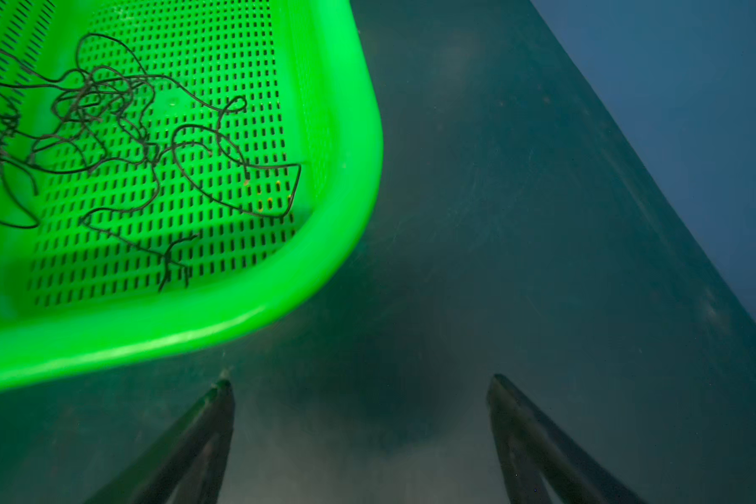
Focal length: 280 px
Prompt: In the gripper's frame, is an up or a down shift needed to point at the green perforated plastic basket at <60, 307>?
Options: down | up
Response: down

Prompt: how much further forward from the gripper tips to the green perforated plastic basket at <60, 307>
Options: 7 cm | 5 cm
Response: 7 cm

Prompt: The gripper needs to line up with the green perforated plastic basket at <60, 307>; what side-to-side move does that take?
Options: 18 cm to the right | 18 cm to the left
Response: 18 cm to the left

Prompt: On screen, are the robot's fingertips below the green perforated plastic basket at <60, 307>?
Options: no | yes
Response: yes

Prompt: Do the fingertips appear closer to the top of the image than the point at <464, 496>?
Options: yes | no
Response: yes

